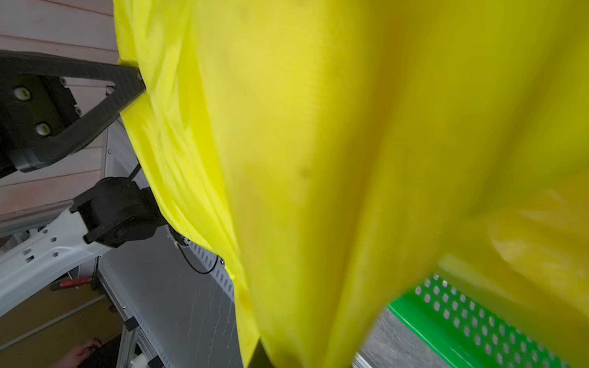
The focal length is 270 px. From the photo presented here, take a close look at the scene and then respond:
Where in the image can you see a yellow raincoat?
(349, 95)

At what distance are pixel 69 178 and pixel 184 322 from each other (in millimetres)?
417

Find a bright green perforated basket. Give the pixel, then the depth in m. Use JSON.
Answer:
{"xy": [476, 331], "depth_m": 0.182}

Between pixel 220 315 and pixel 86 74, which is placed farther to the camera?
pixel 220 315

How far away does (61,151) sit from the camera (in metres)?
0.16

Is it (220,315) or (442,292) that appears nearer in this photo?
(442,292)

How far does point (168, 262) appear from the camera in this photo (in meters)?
0.60

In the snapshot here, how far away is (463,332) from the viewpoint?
0.18m

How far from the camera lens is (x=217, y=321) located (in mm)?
531

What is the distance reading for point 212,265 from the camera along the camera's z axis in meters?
0.50

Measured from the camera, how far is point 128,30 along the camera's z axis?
0.513 feet

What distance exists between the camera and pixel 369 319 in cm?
7.9

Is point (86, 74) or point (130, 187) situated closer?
point (86, 74)

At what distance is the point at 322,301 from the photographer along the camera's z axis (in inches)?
3.02

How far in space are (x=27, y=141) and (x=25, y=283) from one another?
27.8 cm

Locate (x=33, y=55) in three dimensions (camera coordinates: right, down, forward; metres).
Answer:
(-0.144, -0.067, 0.153)

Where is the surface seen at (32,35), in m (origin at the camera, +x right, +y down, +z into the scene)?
(-0.434, -0.230, 0.456)

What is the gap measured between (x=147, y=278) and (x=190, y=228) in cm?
61.6
